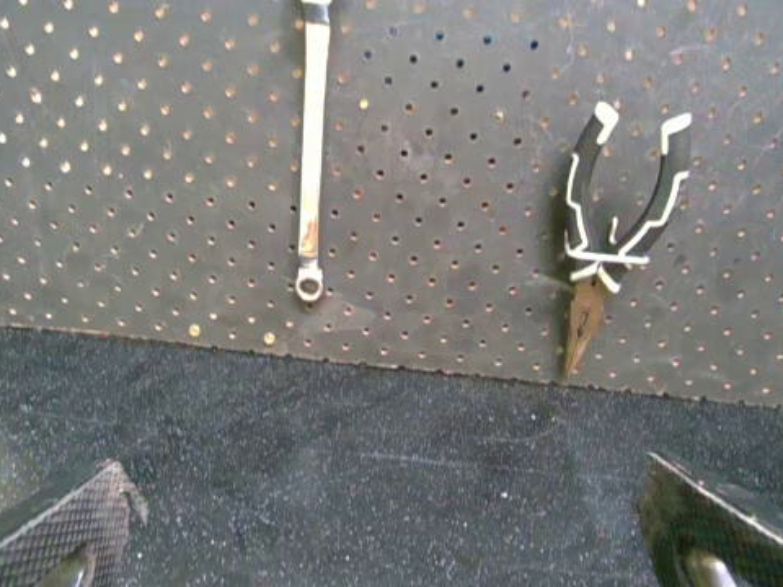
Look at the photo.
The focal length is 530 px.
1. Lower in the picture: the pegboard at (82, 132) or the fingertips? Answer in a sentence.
The fingertips are lower in the picture.
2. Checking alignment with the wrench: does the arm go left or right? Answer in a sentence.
In this image, the wrench sits on the gripper's left.
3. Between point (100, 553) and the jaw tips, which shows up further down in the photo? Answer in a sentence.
In the photo, point (100, 553) appears further down.
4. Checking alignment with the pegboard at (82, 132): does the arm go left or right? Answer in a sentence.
In this image, the pegboard sits on the gripper's left.
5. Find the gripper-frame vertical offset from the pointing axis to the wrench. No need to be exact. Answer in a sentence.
The gripper's vertical error to the wrench, expressed in its own frame, is 3in up.
